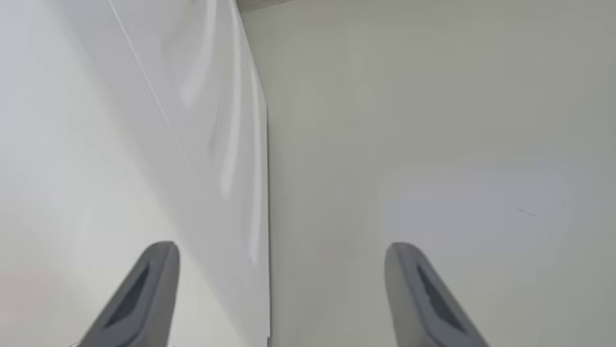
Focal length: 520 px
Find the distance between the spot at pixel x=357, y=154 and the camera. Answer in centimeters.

about 61.4 cm

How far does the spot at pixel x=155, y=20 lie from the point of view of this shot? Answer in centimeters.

about 30.6 cm

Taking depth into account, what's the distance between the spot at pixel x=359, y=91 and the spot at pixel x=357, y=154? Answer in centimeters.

about 11.5 cm

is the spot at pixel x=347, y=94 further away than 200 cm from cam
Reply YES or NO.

NO

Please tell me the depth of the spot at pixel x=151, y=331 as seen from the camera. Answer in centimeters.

about 7.5 cm

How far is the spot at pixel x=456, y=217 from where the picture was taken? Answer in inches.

about 20.8 in

